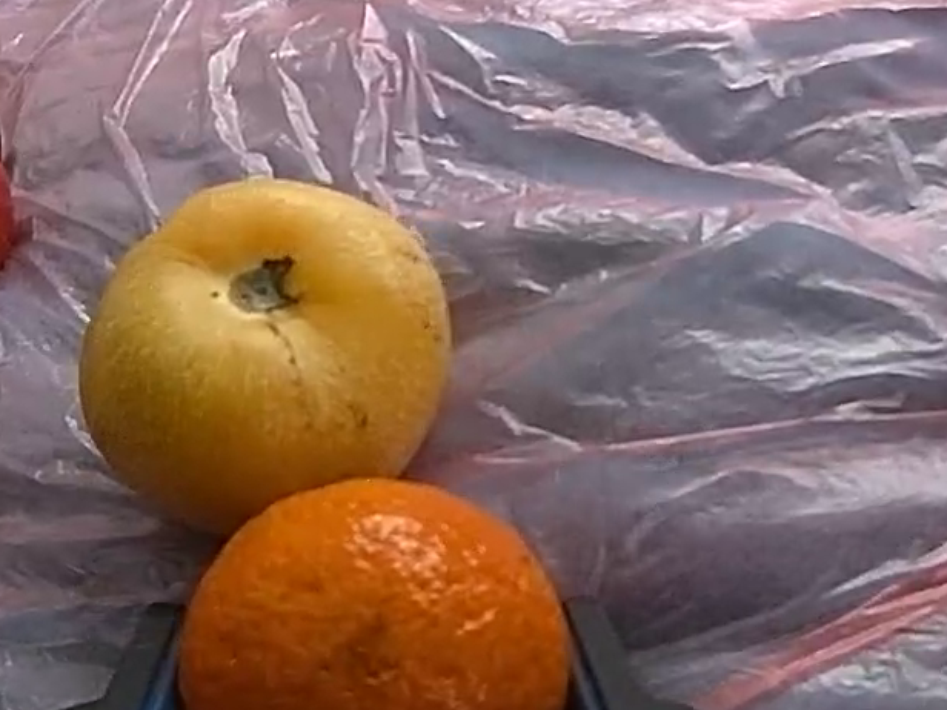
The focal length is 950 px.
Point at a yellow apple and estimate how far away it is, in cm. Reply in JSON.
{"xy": [265, 352], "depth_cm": 11.8}
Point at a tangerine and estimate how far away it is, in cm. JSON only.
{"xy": [377, 649], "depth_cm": 8.9}
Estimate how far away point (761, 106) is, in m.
0.164
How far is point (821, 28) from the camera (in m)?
0.171
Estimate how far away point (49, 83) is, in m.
0.221
